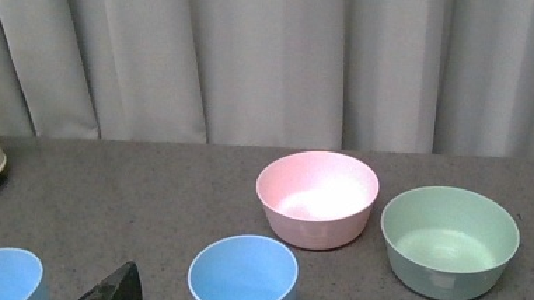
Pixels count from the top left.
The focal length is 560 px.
<question>how far sideways is the blue cup @ column 243, row 278 from the tool tip</question>
<answer>Something like 64 millimeters left.</answer>
<question>Does the hand have to go higher or lower in its camera image to point at the blue cup @ column 243, row 278?</question>
<answer>Shift down, then it points at the blue cup @ column 243, row 278.</answer>
<question>I need the approach-axis distance from the fingertips to the blue cup @ column 243, row 278.</question>
<answer>Roughly 255 millimeters ahead of the tips.</answer>
